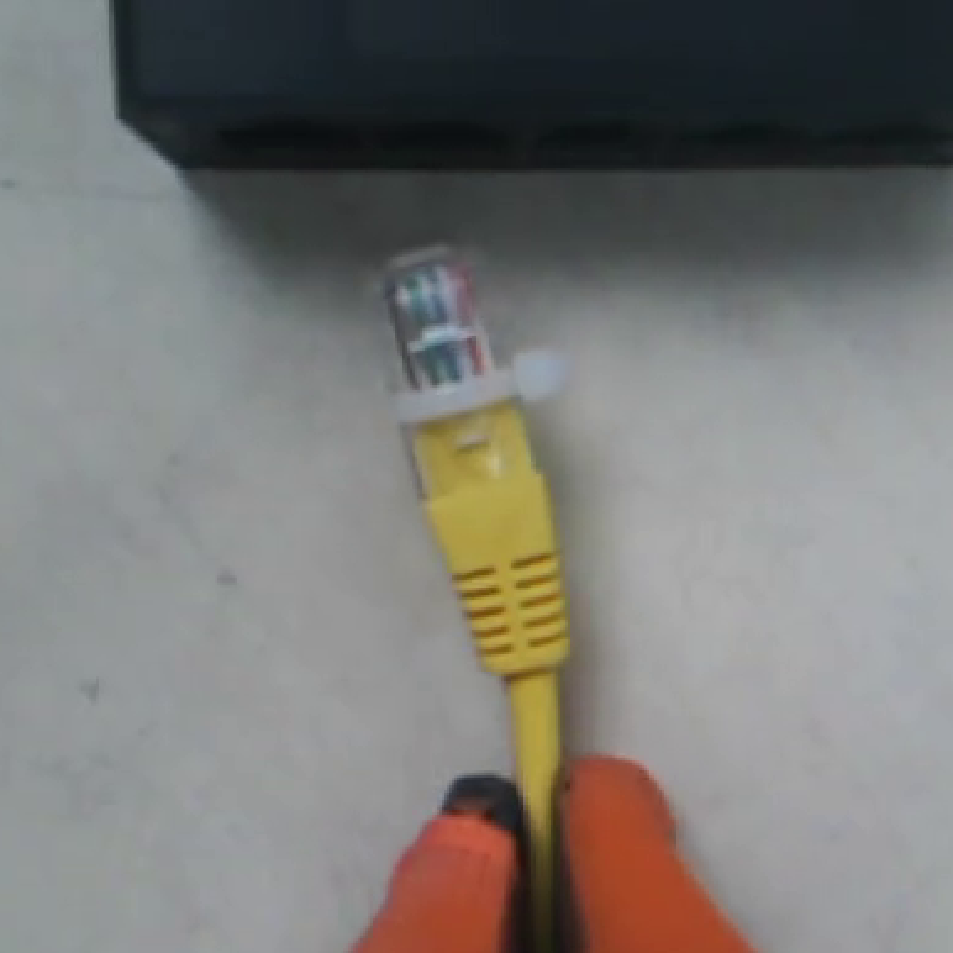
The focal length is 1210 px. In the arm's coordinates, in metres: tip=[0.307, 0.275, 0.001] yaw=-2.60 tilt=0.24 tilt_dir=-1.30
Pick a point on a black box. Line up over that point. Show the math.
Black box: at (596, 75)
Going straight down, the gripper lands at: (533, 842)
Offset right in the image ≈ 0.001 m
Offset up in the image ≈ 0.073 m
Image right, in the arm's axes = (cos(yaw), sin(yaw)) = (cos(-2.60), sin(-2.60)) = (-0.857, -0.516)
Image up, in the arm's axes = (-sin(yaw), cos(yaw)) = (0.516, -0.857)
Move = offset right × image right + offset up × image up = 0.001 × (-0.857, -0.516) + 0.073 × (0.516, -0.857) = (0.037, -0.063) m
Target = tip + move = (0.307, 0.275) + (0.037, -0.063) = (0.344, 0.212) m
Distance to move = √(0.037² + (-0.063)²) = 0.073 m
Lined up already (within 0.02 m)? 0.073 ≥ 0.02, so no
